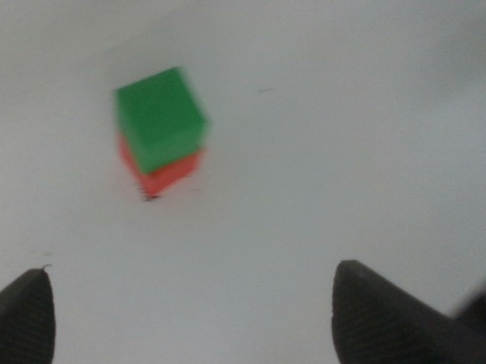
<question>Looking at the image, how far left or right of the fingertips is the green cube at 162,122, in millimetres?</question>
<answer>left by 14 millimetres</answer>
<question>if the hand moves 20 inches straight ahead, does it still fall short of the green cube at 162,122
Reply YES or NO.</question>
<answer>NO</answer>
